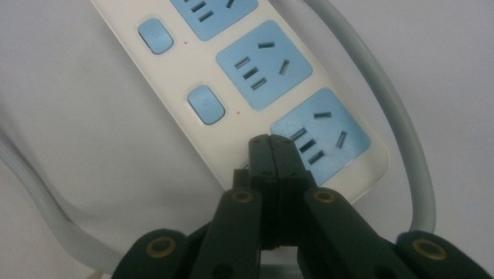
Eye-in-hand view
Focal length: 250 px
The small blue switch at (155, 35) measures 0.4 inches across.
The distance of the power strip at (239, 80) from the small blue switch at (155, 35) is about 1.8 inches.
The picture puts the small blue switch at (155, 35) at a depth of 4.7 inches.
